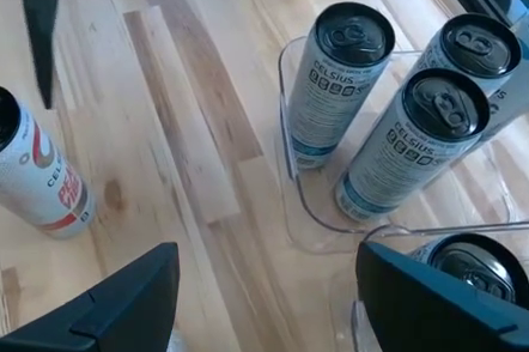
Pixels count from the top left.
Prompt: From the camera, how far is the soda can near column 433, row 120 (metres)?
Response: 0.233 m.

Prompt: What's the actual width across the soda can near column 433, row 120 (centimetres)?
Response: 5.3 cm.

